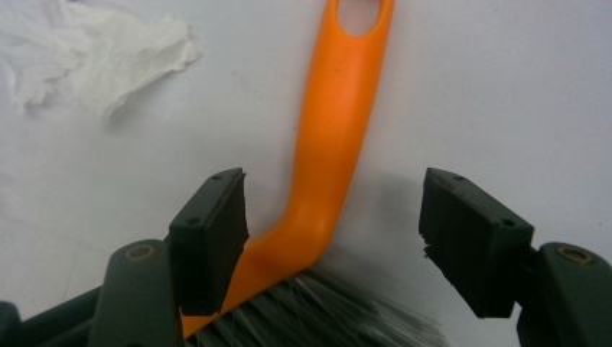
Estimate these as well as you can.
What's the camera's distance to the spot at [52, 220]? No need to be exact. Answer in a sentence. Along the camera's viewing axis, the spot at [52, 220] is 13 centimetres out.
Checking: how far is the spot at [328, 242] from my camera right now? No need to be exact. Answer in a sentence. Looking through the camera, the spot at [328, 242] is about 11 centimetres away.
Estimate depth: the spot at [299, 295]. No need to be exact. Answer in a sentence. From the viewpoint of this photo, the spot at [299, 295] is 11 centimetres away.
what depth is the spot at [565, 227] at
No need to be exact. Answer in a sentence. The range from the camera to the spot at [565, 227] is 12 centimetres.
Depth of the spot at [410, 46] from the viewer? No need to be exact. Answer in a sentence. The spot at [410, 46] sits 12 centimetres from the camera.
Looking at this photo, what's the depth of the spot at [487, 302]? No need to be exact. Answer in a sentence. The spot at [487, 302] lies at roughly 7 centimetres from the camera.
